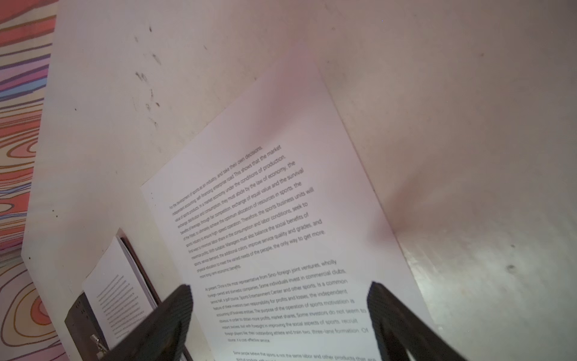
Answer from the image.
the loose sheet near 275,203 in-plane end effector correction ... 0 cm left, 1 cm up
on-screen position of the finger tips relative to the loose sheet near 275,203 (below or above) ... below
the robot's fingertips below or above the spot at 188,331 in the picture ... above
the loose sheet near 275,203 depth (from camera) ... 14 cm
